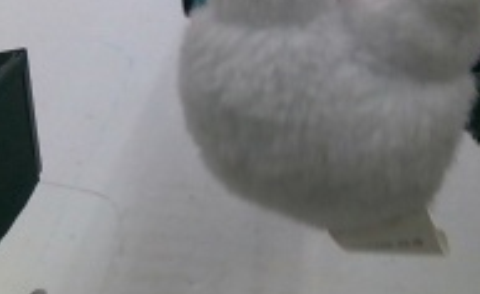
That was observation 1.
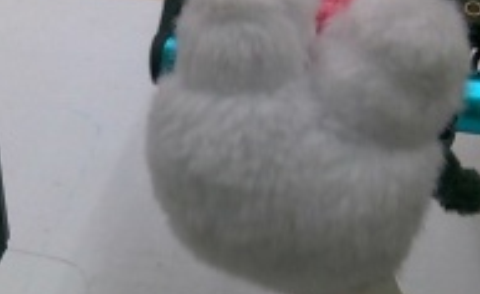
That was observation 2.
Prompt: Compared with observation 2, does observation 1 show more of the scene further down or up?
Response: Down

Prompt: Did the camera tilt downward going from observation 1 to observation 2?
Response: No

